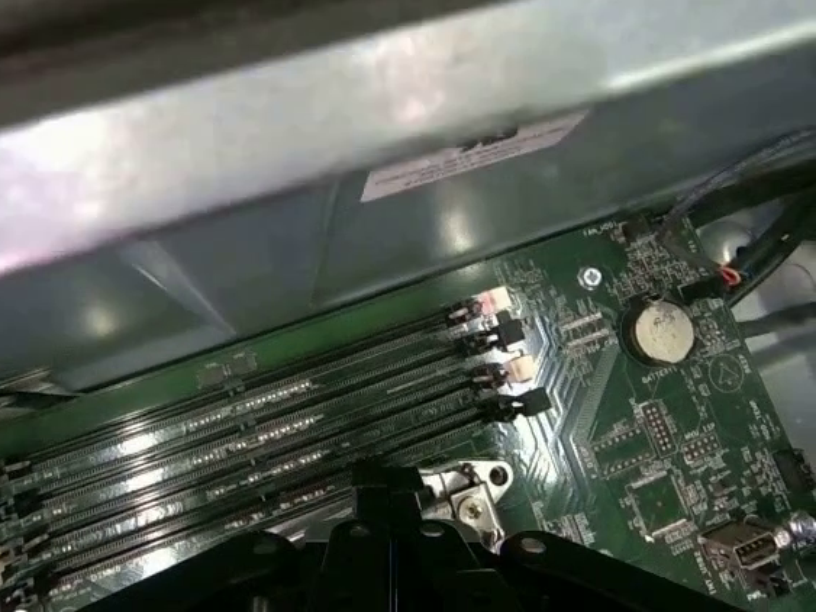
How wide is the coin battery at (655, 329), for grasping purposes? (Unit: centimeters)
2.2 cm

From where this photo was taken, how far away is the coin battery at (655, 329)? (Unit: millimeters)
182 mm

